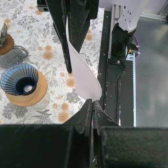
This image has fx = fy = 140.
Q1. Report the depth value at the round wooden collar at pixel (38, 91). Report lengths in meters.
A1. 0.410m

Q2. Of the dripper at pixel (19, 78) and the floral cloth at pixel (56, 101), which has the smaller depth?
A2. the dripper

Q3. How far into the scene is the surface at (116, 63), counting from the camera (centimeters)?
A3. 62.4cm

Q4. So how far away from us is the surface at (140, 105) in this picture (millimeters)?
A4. 555mm

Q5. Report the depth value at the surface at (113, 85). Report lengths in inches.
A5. 23.1in

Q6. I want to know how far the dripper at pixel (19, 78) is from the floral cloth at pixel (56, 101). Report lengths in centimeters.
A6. 18.0cm

